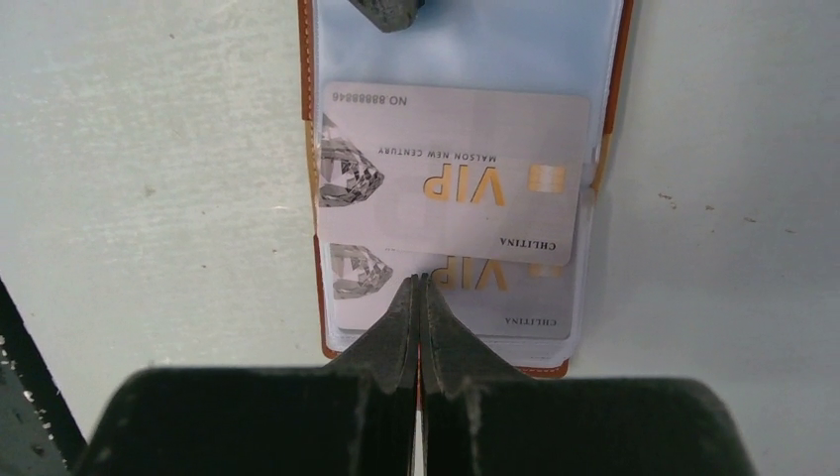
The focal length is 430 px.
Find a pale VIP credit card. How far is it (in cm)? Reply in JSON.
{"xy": [450, 164], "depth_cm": 14.1}
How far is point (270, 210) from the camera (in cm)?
16.8
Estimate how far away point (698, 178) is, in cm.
14.8
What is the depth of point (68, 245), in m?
0.183
